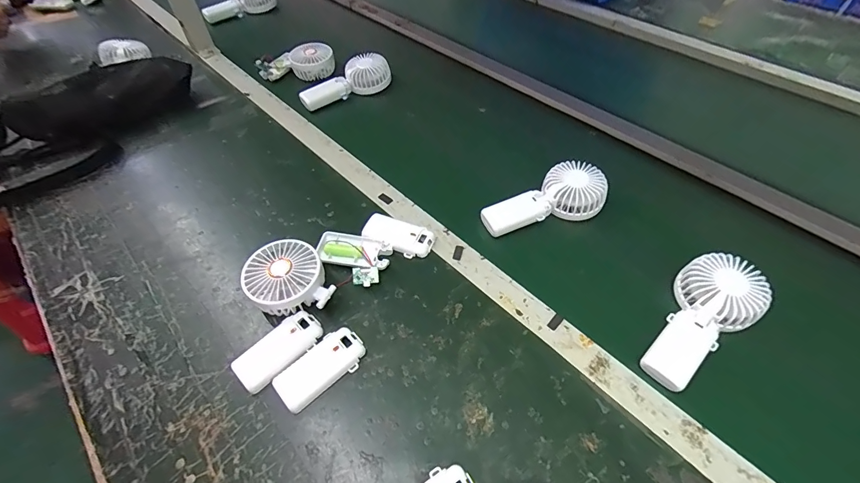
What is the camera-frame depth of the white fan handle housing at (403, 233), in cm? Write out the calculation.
Opposite edges: (368, 219), (430, 251)
Real span across the view ≈ 9.1 cm
Span in pixels = √((430 − 368)² + (251 − 219)²) = 70 px
Focal length ≈ 390 px
Depth = focal length × real span / span in pixels = 390 × 9.1 / 70 = 50.7 cm
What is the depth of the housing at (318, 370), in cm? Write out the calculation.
Opposite edges: (280, 399), (361, 339)
Real span across the view ≈ 10.5 cm
Span in pixels = √((361 − 280)² + (399 − 339)²) = 101 px
Depth = focal length × real span / span in pixels = 390 × 10.5 / 101 = 40.5 cm
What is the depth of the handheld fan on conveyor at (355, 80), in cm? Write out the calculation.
Opposite edges: (298, 94), (390, 68)
Real span across the view ≈ 18.5 cm
Span in pixels = √((390 − 298)² + (94 − 68)²) = 96 px
Depth = focal length × real span / span in pixels = 390 × 18.5 / 96 = 75.2 cm
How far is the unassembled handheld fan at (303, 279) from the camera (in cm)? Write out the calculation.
Opposite edges: (239, 282), (393, 252)
Real span across the view ≈ 18.5 cm
Span in pixels = √((393 − 239)² + (282 − 252)²) = 157 px
Depth = focal length × real span / span in pixels = 390 × 18.5 / 157 = 46.0 cm
